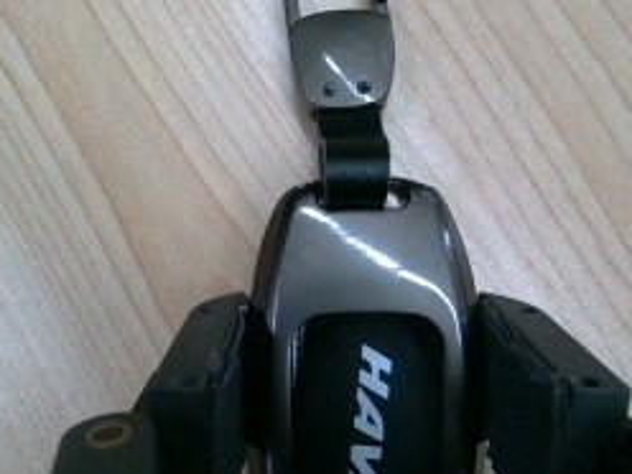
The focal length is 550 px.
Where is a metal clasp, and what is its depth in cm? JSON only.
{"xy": [340, 39], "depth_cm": 10.8}
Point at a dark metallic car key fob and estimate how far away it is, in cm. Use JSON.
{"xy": [363, 426], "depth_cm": 8.4}
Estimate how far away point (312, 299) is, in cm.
8.5
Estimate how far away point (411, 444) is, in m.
0.08
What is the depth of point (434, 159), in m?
0.12
